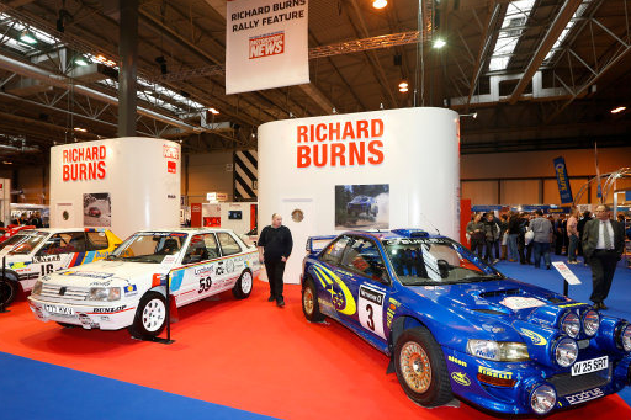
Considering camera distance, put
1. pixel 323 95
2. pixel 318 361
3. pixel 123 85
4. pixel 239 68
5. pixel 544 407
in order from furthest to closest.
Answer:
1. pixel 323 95
2. pixel 123 85
3. pixel 239 68
4. pixel 318 361
5. pixel 544 407

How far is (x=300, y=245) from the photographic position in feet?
24.6

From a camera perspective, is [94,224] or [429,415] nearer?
[429,415]

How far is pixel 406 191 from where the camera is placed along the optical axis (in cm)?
684

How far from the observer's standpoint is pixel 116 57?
9.50 metres

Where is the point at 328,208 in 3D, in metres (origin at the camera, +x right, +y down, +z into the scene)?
(0.26, -0.02, 7.36)

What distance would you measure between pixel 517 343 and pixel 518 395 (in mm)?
326

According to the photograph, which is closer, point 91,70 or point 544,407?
point 544,407

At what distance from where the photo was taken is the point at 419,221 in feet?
22.3

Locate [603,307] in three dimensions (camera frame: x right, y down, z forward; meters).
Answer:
(4.59, 1.56, 5.80)

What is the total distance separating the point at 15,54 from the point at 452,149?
1204 centimetres

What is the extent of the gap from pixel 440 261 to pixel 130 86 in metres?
8.97

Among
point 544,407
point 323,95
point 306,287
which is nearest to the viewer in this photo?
point 544,407

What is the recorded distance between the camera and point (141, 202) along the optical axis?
8.97 metres

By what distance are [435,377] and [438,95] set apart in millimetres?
12778

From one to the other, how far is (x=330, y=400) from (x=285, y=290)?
4214 millimetres

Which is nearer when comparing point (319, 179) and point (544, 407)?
point (544, 407)

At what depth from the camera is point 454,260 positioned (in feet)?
15.7

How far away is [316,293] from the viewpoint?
191 inches

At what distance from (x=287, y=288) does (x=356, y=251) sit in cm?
334

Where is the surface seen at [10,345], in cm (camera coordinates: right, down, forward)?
(-361, 160, 408)

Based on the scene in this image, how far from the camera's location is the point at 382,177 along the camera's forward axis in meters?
6.97

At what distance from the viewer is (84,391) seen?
3.06 metres
